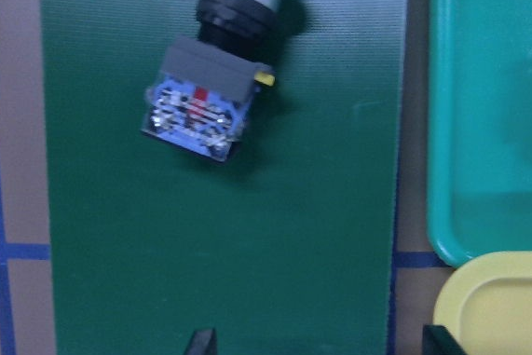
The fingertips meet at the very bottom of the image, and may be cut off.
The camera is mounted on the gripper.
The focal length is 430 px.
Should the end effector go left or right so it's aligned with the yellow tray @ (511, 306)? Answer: right
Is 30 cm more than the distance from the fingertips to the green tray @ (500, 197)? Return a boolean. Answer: True
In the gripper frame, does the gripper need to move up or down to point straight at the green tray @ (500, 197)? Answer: Up
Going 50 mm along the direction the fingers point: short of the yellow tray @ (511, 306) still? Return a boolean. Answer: True
